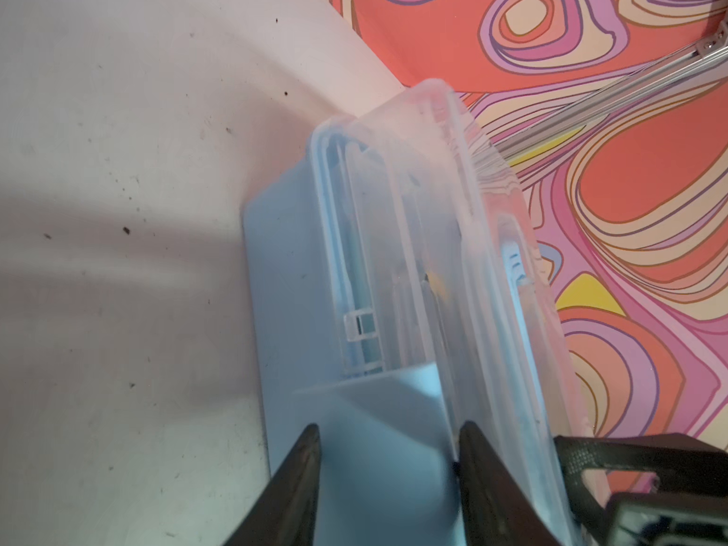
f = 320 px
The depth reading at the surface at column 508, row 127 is 25.4 inches.
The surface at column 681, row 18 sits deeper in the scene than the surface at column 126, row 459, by 13.1 inches.
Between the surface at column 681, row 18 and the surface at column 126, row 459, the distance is 32.1 inches.
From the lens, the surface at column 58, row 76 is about 5.3 inches away.
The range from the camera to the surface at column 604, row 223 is 22.4 inches.
